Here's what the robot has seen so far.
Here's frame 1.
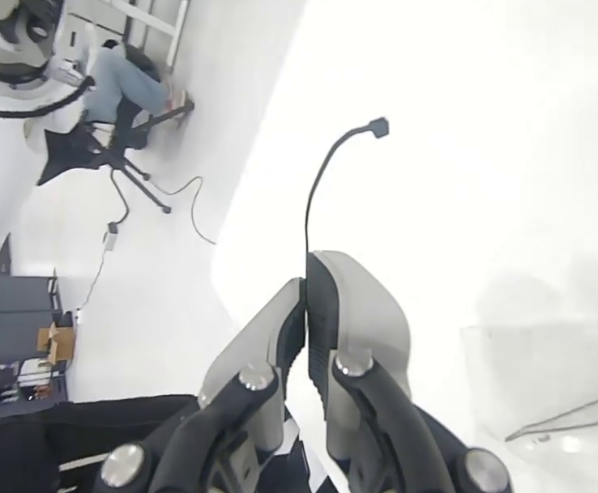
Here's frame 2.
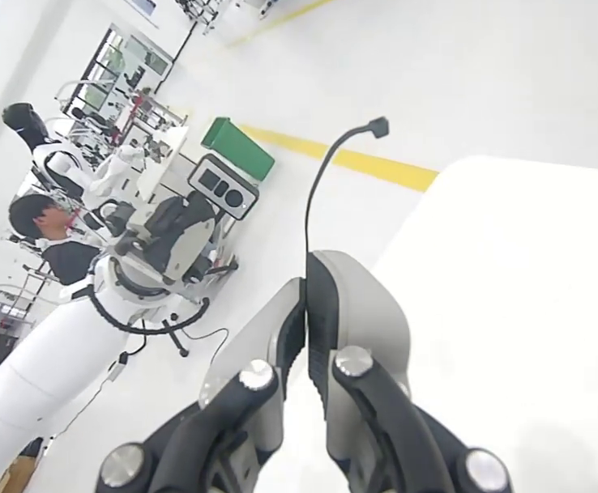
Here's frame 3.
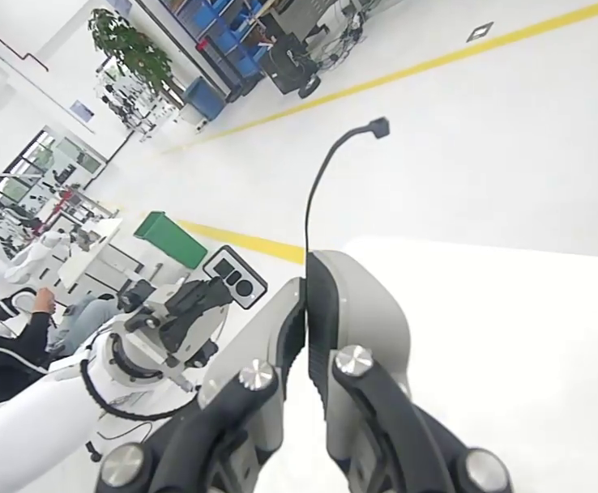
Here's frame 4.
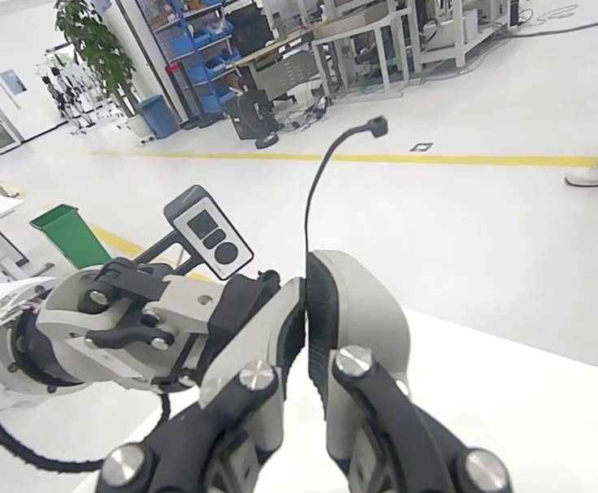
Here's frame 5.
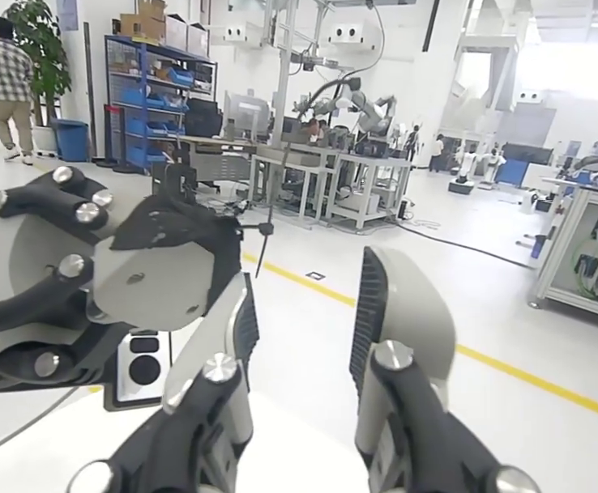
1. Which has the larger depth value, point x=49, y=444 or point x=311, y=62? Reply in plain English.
Between point x=49, y=444 and point x=311, y=62, the greater distance from the camera belongs to point x=311, y=62.
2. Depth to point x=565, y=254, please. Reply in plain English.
Point x=565, y=254 has a depth from the camera of 265.3 centimetres.
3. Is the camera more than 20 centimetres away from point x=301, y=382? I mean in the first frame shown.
Yes
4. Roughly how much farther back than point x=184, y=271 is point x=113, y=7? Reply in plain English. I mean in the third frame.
From the camera, point x=113, y=7 is more distant than point x=184, y=271 by 231.1 centimetres.
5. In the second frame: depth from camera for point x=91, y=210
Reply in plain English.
The camera sees point x=91, y=210 at a depth of 251.9 centimetres.
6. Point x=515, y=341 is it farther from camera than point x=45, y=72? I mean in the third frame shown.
No
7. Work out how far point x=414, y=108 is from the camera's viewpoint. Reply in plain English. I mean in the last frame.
From the lens, point x=414, y=108 is about 625.5 centimetres away.
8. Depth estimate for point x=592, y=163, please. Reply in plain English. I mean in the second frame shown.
The distance from the camera to point x=592, y=163 is 104.9 centimetres.
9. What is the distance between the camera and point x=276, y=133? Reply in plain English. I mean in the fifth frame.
The estimated depth of point x=276, y=133 from the camera is 443.1 centimetres.
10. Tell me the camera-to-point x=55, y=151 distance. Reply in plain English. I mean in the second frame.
From where the picture was taken, point x=55, y=151 is about 234.9 centimetres away.
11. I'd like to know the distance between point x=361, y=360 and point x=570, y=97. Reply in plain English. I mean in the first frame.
Between point x=361, y=360 and point x=570, y=97, the distance is 27.1 centimetres.
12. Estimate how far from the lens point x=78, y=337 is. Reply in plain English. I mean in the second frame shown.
Measured from the camera, point x=78, y=337 is 40.2 centimetres away.
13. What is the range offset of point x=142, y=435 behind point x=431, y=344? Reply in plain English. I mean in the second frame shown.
Seen from the camera, point x=142, y=435 lies further off than point x=431, y=344 by about 188.9 centimetres.
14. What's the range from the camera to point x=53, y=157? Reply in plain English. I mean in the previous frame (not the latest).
Point x=53, y=157 has a depth from the camera of 606.8 centimetres.
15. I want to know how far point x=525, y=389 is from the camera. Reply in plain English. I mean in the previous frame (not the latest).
The depth of point x=525, y=389 is 35.9 centimetres.
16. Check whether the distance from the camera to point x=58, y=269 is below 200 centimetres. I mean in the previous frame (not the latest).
No
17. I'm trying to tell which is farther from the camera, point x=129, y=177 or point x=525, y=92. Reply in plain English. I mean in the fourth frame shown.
Between point x=525, y=92 and point x=129, y=177, the one that lies farther from the camera is point x=129, y=177.
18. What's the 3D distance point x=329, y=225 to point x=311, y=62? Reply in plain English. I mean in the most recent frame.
Taking depth into account, point x=329, y=225 and point x=311, y=62 are 193.5 centimetres apart.
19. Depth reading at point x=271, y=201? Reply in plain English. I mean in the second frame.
The z-distance from the camera to point x=271, y=201 is 244.5 centimetres.
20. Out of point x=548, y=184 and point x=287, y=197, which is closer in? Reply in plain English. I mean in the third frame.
From the camera's viewpoint, the closer of point x=548, y=184 and point x=287, y=197 is point x=548, y=184.
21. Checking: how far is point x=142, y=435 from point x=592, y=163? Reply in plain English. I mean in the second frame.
Between point x=142, y=435 and point x=592, y=163, the distance is 270.4 centimetres.
